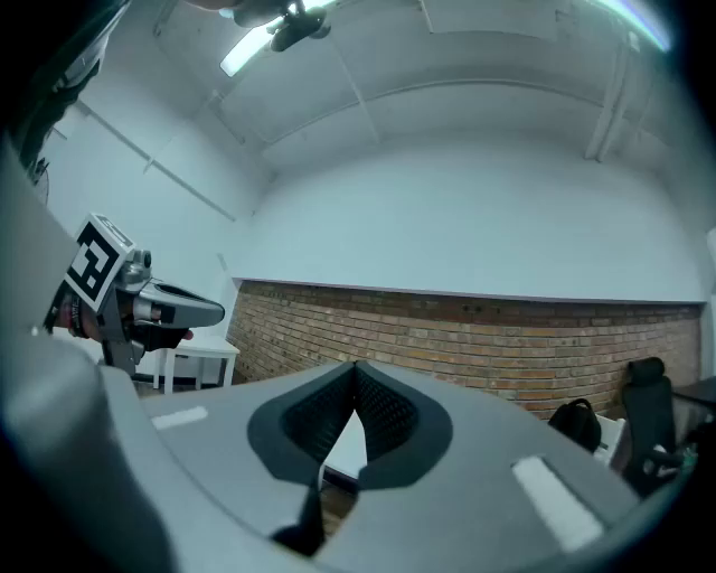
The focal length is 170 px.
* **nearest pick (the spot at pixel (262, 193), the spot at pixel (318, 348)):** The spot at pixel (318, 348).
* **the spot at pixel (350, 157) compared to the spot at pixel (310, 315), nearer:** The spot at pixel (310, 315).
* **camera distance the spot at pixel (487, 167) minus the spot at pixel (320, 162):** -2.8 feet.
